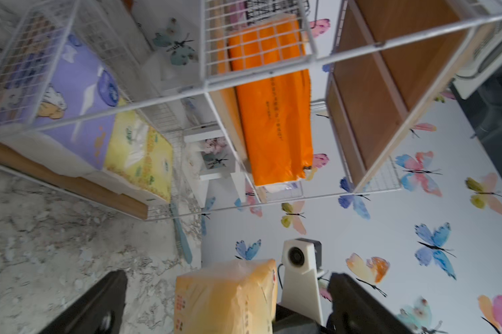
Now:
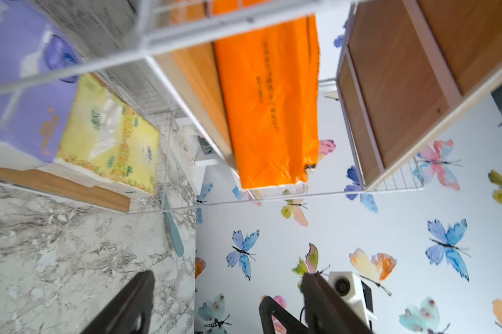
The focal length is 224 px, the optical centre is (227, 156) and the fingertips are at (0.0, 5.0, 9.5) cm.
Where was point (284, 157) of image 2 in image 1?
[287, 160]
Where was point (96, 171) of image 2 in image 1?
[128, 179]
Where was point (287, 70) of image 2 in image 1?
[288, 96]
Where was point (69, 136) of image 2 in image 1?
[110, 149]
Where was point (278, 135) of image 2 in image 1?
[282, 143]
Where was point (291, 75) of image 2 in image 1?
[291, 100]
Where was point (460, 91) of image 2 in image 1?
[407, 109]
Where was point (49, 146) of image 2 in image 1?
[100, 157]
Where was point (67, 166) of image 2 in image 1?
[108, 174]
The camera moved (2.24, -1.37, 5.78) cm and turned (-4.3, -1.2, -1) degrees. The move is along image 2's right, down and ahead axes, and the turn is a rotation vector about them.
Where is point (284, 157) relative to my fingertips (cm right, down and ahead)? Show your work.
In image 1: (287, 160)
Lens distortion: small
Corrected for the turn = (287, 160) rotated by (4.3, 1.2, 1) degrees = (292, 144)
Parallax in y = 144 - 157 = -13 px
Pixels from centre = 144 - 156 = -12 px
Depth = (focal length · move down - pixels from centre · move ahead) / parallax = (224 · (-1.37) - (-12) · 5.78) / (-13) = (-306.88 - (-69.36)) / (-13) = -237.52 / (-13) = 18.3 cm
Right of the camera = (x - centre x) · depth / focal length = (284 - 227) · 18.3 / 224 = 4.7 cm
Down from the camera = (y - centre y) · depth / focal length = (157 - 156) · 18.3 / 224 = 0.1 cm
Offset = (right, down, depth) - fingertips = (4.7, 0.1, 18.3) - (0.0, 5.0, 9.5) = (4.7, -4.9, 8.8) cm
Would the fingertips close on that exact spot? no
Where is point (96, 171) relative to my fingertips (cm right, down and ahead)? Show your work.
In image 1: (128, 179)
Lens distortion: small
Corrected for the turn = (128, 179) rotated by (4.3, 1.2, 1) degrees = (134, 160)
Parallax in x = 134 - 96 = 38 px
Pixels from centre = 134 - 227 = -93 px
Depth = (focal length · move right - pixels from centre · move ahead) / parallax = (224 · 2.24 - (-93) · 5.78) / 38 = (501.76 - (-537.54)) / 38 = 1039.3 / 38 = 27.3 cm
Right of the camera = (x - centre x) · depth / focal length = (96 - 227) · 27.3 / 224 = -16.0 cm
Down from the camera = (y - centre y) · depth / focal length = (171 - 156) · 27.3 / 224 = 1.8 cm
Offset = (right, down, depth) - fingertips = (-16.0, 1.8, 27.3) - (0.0, 5.0, 9.5) = (-16.0, -3.2, 17.8) cm
Would the fingertips close on that exact spot? no
